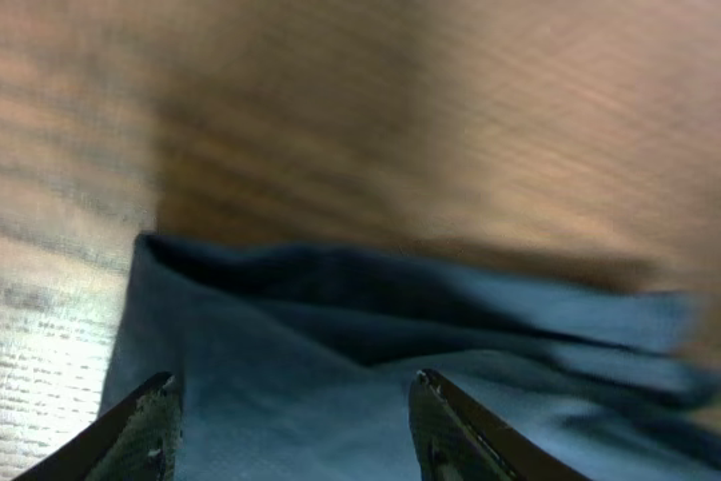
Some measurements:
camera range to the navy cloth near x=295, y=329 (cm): 14.4
